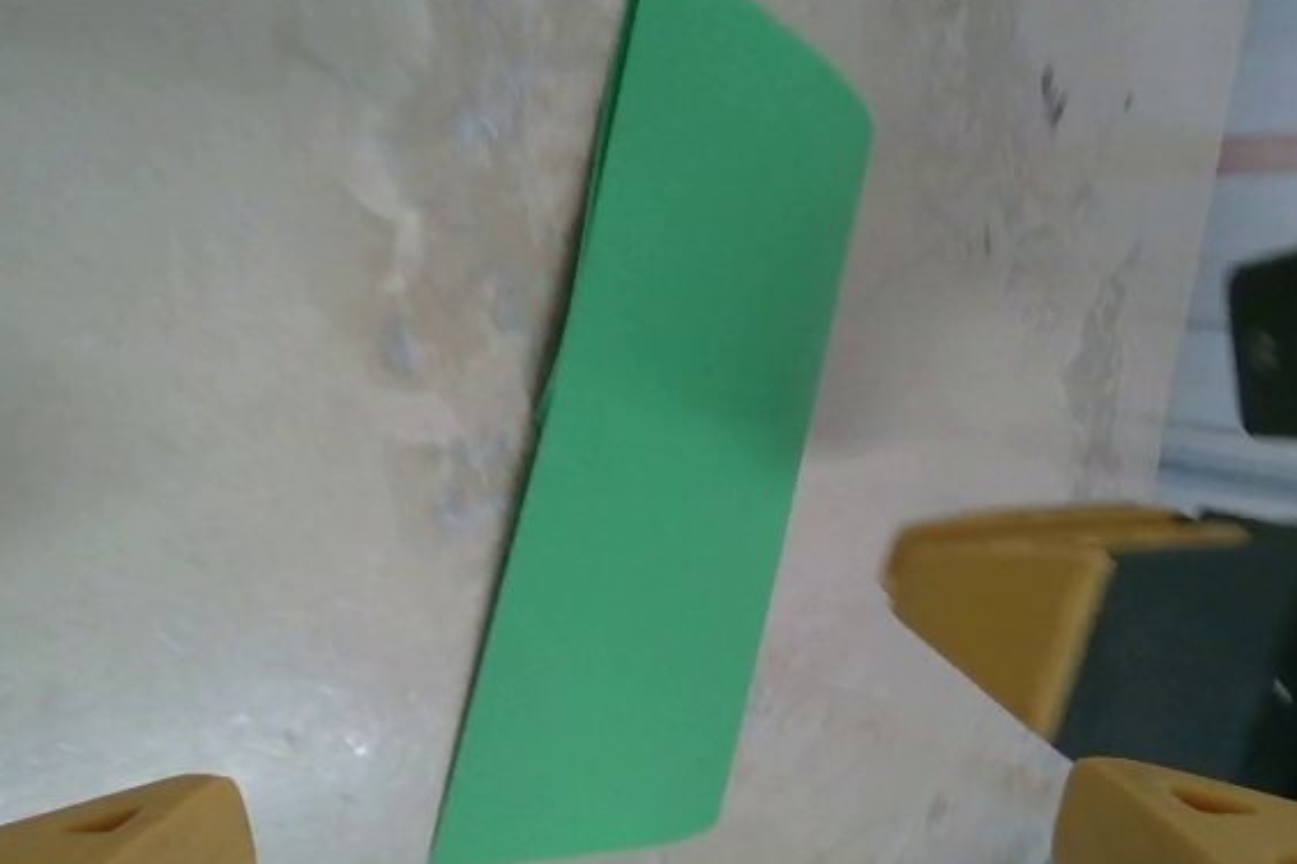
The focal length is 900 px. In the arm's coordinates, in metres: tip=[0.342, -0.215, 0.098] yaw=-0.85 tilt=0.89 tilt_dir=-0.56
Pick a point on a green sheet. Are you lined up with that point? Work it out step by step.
Green sheet: pixel (602, 724)
Spot straight below the gripper: (264, 612)
Error right in the picture ≈ 0.081 m
Error up in the picture ≈ -0.053 m
Picture right, in the arm's axes = (cos(yaw), sin(yaw)) = (cos(-0.85), sin(-0.85)) = (0.660, -0.751)
Picture up, in the arm's axes = (-sin(yaw), cos(yaw)) = (0.751, 0.660)
Move = error right * picture right + error up * picture up = 0.081 * (0.660, -0.751) + (-0.053) * (0.751, 0.660) = (0.014, -0.096) m
Goal = tip + move = (0.342, -0.215) + (0.014, -0.096) = (0.356, -0.311) m
Distance to move = sqrt(0.014^2 + (-0.096)^2) = 0.097 m
Lined up (within 0.02 m)? 0.097 >= 0.02, so no
